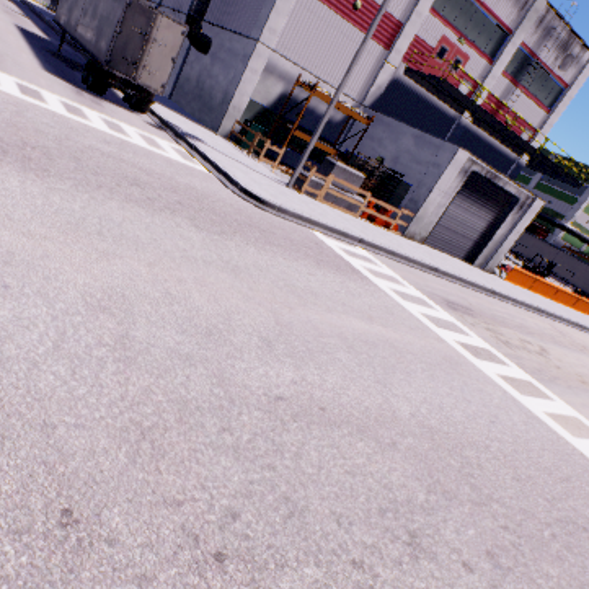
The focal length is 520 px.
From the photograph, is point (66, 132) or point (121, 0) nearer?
point (66, 132)

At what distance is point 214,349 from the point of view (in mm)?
6816

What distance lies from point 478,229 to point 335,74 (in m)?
12.0

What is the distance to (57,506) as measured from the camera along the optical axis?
3.38 meters

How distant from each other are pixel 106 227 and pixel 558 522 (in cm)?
822

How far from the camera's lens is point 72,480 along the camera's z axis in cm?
365

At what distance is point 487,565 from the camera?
569cm

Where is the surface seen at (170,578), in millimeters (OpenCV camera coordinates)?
(-861, 1979, 3382)

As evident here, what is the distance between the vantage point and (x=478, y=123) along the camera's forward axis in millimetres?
38824

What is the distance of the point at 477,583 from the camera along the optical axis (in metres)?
5.30

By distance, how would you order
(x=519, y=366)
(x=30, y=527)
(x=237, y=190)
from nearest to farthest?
(x=30, y=527), (x=519, y=366), (x=237, y=190)

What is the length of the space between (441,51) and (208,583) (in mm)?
35953

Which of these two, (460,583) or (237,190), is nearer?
(460,583)

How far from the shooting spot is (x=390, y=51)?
32190 millimetres

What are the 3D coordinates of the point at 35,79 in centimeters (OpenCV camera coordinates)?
(-931, -764, 1820)

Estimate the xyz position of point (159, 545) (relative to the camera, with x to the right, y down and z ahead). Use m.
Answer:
(-0.99, 1.84, 3.57)

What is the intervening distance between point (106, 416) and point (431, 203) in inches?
1025

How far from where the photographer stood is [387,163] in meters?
30.8

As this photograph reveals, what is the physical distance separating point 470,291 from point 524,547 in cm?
1958

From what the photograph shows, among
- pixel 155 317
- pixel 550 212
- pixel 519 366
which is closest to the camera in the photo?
pixel 155 317

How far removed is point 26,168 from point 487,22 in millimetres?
33361

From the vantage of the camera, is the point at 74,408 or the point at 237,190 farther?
the point at 237,190

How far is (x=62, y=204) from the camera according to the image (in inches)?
342
